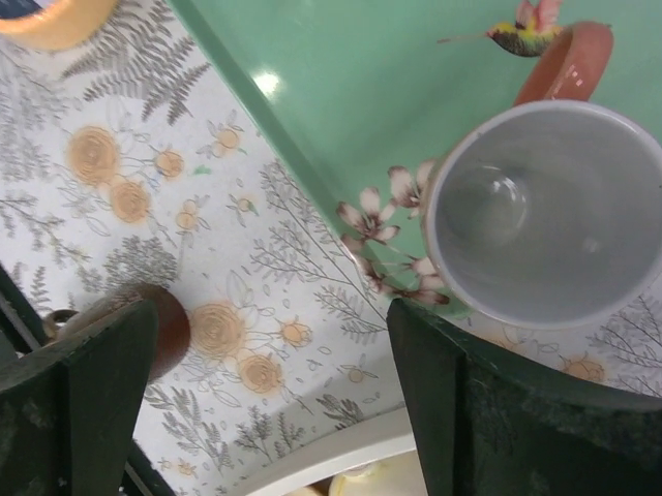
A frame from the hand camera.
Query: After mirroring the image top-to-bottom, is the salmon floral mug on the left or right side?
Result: right
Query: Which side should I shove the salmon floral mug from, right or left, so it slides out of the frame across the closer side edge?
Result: left
